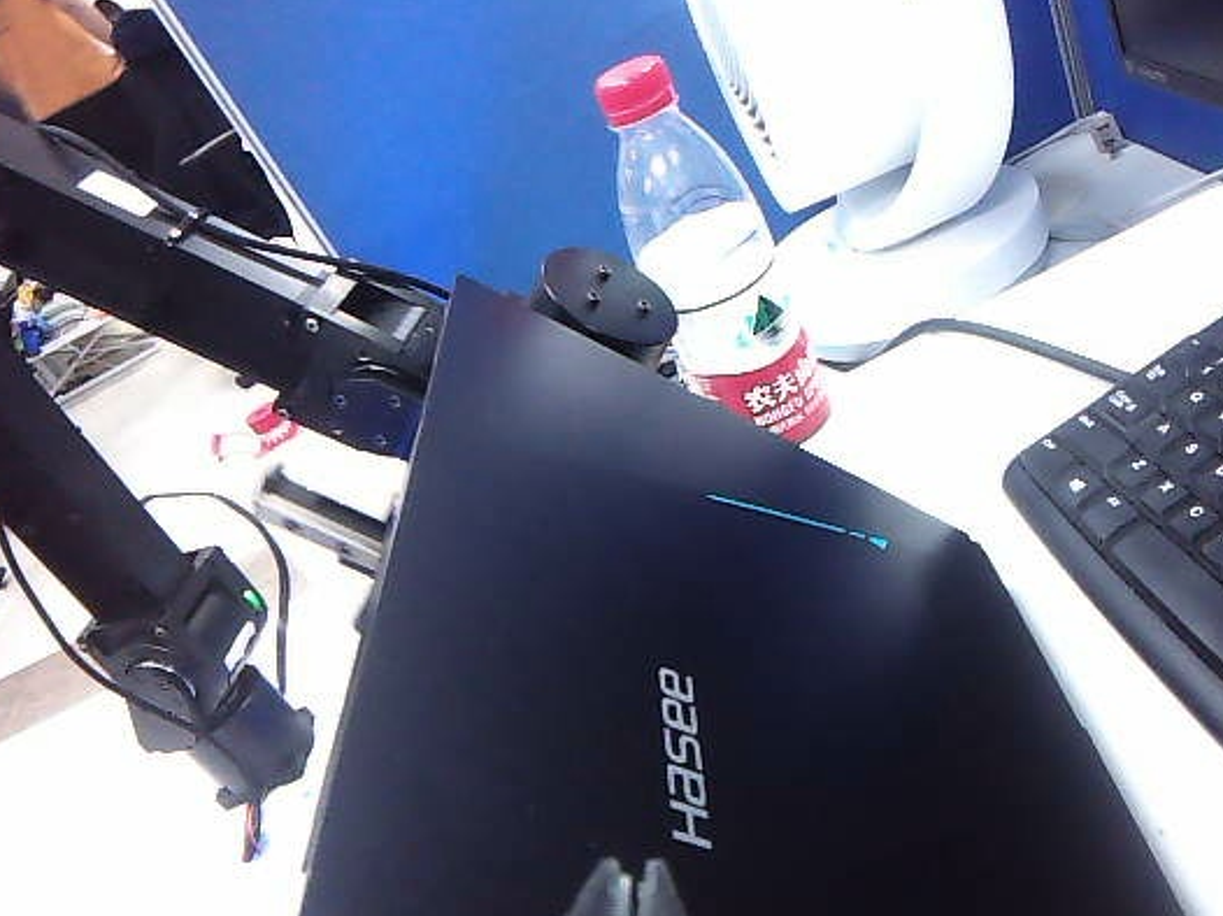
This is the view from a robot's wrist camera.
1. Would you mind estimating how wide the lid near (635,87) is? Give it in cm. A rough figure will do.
Approximately 2 cm
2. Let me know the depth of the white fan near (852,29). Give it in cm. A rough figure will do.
Approximately 61 cm
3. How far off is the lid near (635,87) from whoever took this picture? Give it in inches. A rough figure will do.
Approximately 17 in
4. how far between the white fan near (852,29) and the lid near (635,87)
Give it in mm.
Approximately 229 mm
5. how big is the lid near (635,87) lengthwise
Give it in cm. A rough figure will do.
Approximately 3 cm
